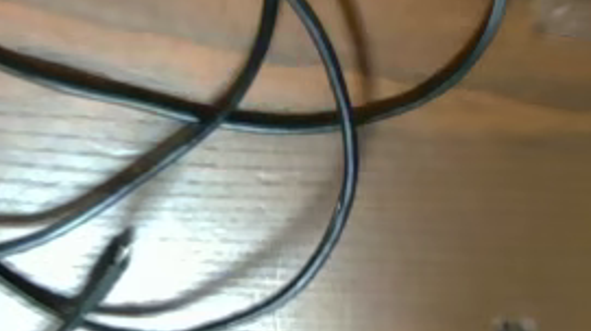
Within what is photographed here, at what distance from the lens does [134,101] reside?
223 mm

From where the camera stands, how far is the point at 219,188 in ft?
0.769

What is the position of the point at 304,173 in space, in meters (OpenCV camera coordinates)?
(0.003, 0.002, 0.234)

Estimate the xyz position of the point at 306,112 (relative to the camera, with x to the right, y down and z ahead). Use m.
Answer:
(0.004, -0.017, 0.227)

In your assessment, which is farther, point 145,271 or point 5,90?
point 145,271

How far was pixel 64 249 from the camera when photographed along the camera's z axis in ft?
0.788

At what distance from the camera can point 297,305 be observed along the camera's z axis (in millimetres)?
250

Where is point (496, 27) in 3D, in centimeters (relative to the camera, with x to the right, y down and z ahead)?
(6.3, -4.4, 21.7)

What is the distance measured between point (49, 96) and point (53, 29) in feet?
0.069

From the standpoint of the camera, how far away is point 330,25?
0.218 m

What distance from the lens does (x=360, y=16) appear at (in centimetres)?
21.7

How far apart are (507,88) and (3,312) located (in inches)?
7.21

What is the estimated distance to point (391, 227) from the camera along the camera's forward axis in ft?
0.791

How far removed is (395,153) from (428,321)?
0.066 metres

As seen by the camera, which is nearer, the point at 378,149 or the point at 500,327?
the point at 378,149

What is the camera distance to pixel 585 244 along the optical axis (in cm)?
24.6

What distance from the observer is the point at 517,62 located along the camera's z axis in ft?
0.732

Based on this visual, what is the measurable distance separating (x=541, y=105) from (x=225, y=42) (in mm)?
105

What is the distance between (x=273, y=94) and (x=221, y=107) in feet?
0.055

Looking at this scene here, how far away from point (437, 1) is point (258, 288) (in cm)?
11.3
